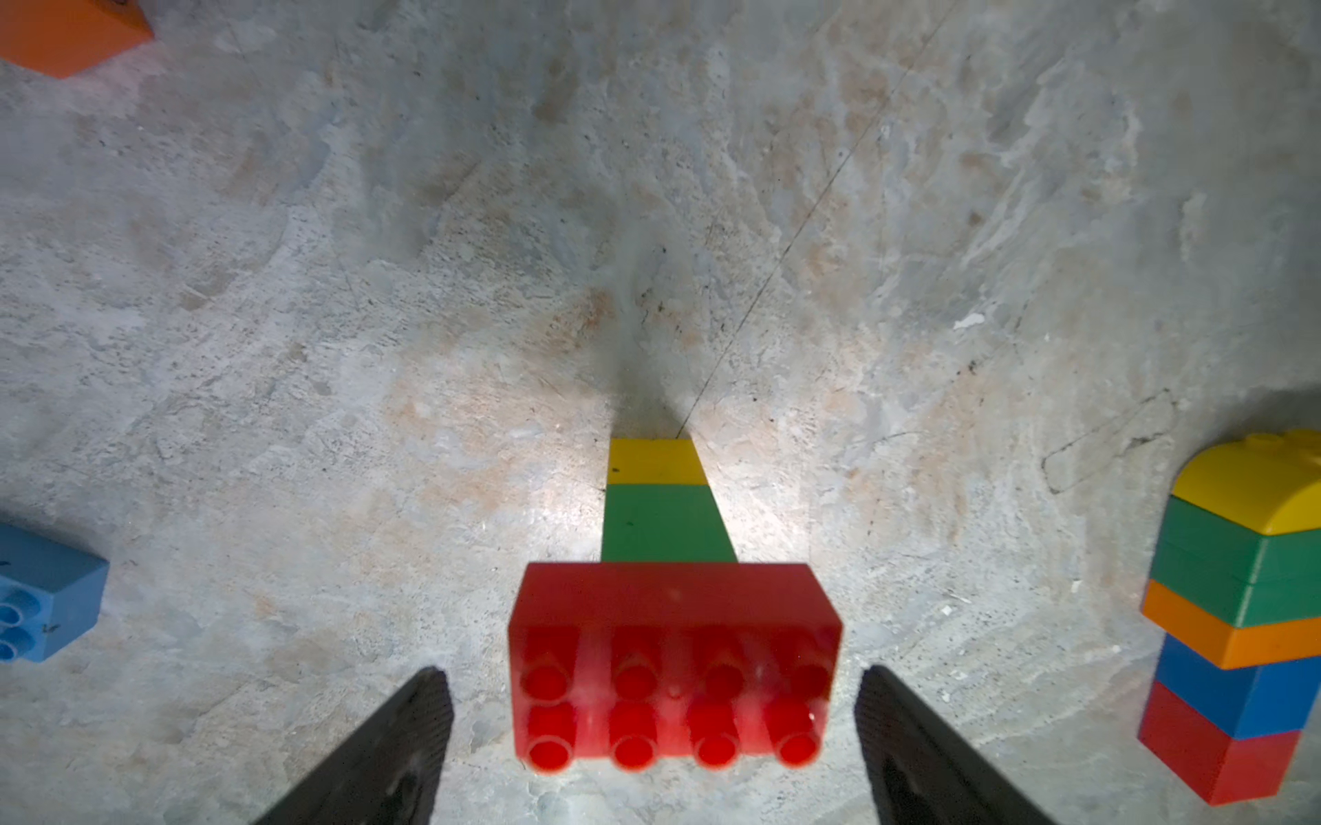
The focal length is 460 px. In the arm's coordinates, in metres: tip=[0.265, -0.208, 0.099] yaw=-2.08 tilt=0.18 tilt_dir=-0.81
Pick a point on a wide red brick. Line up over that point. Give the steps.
Wide red brick: at (675, 664)
Where the gripper would land: (652, 683)
Gap right in the picture ≈ 0.004 m
Gap up in the picture ≈ 0.010 m
Picture right, in the arm's axes = (cos(yaw), sin(yaw)) = (cos(-2.08), sin(-2.08)) = (-0.487, -0.873)
Picture up, in the arm's axes = (-sin(yaw), cos(yaw)) = (0.873, -0.487)
Move = gap right * picture right + gap up * picture up = 0.004 * (-0.487, -0.873) + 0.010 * (0.873, -0.487) = (0.007, -0.008) m
Target = tip + move = (0.265, -0.208) + (0.007, -0.008) = (0.272, -0.216) m
Length of the move = sqrt(0.007^2 + (-0.008)^2) = 0.011 m
Lined up already (within 0.02 m)? 0.011 < 0.02, so yes
